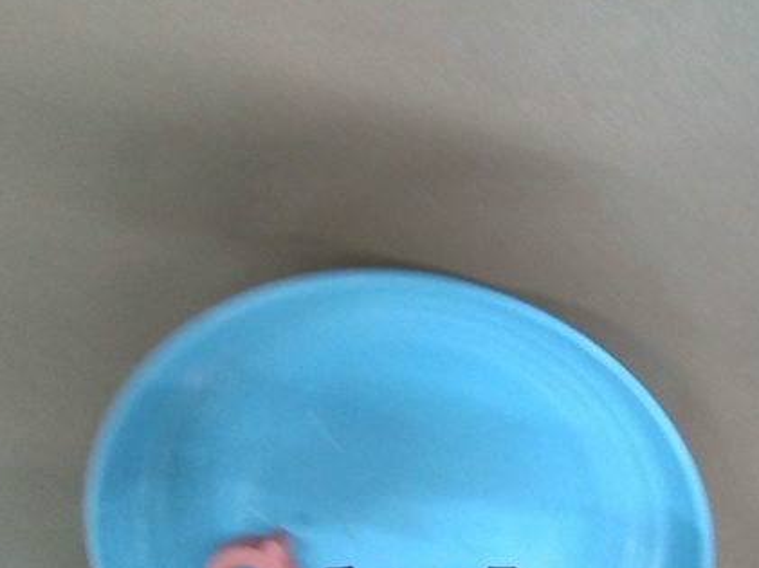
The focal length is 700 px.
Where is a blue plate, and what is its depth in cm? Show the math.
Pixel: (431, 431)
Endpoints: (87, 485), (695, 469)
Apparent size = sqrt((695 - 87)^2 + (485 - 469)^2) = 608 px
True size ≈ 18.3 cm
Distance = focal length * true size / apparent size = 700 * 18.3 / 608 = 21.1 cm
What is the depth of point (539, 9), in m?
0.186
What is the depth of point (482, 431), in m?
0.223
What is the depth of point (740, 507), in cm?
23.4
